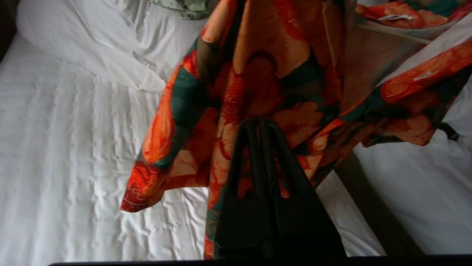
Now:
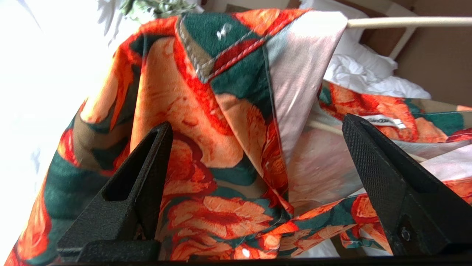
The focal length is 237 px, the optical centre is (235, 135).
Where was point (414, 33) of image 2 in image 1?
out of view
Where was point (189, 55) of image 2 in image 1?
out of view
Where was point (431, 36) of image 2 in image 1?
out of view
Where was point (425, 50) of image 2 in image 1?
out of view
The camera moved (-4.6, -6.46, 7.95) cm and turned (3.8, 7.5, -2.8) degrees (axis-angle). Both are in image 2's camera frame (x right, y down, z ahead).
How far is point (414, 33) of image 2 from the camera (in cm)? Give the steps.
Same point in image 1: out of view, so can't triangulate
Depth ≈ 216.4 cm
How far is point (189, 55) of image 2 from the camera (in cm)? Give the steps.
Same point in image 1: out of view, so can't triangulate
Depth ≈ 10.9 cm
